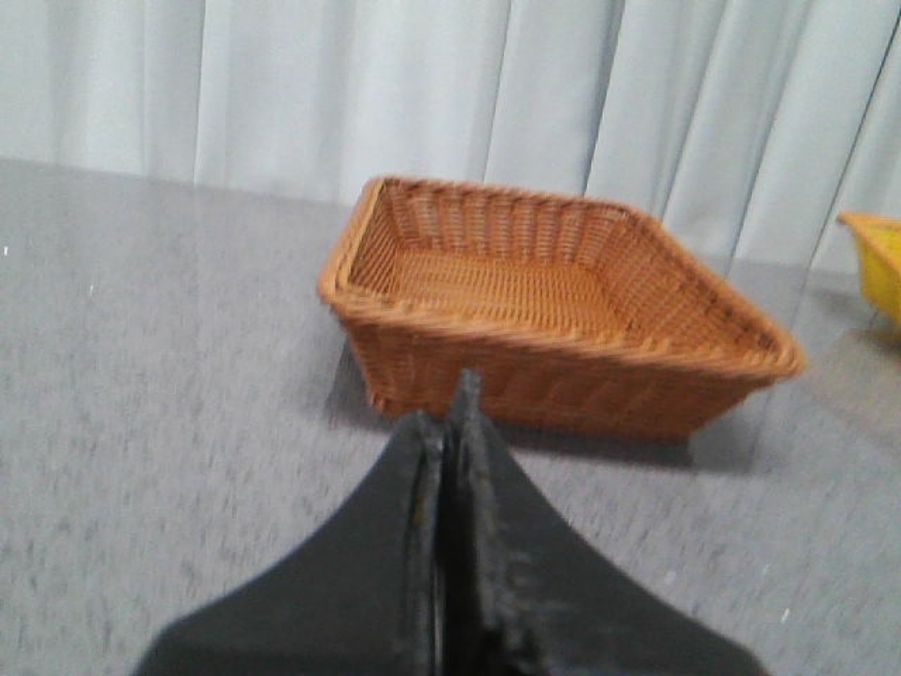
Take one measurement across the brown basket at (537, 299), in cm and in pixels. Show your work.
Real size ≈ 23.7 cm
Edges: (319, 289), (783, 332)
Apparent size = √((783 − 319)² + (332 − 289)²) = 466 px
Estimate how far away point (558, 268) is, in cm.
61.5
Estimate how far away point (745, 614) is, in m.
0.256
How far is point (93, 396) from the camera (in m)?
0.333
